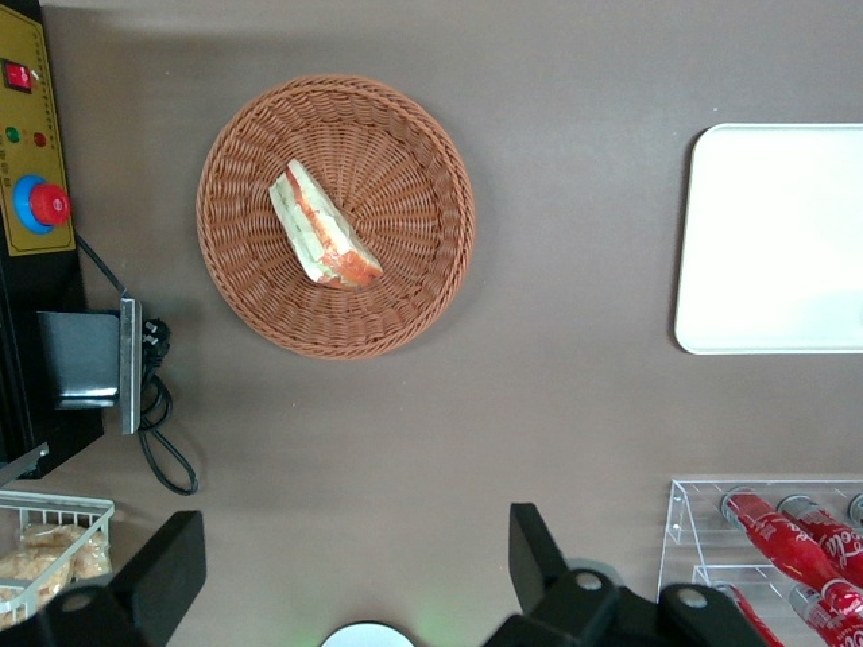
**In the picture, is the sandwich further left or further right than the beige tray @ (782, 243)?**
left

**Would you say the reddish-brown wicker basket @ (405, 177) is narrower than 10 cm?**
no

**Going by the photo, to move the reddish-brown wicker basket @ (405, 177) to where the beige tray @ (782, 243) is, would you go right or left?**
right

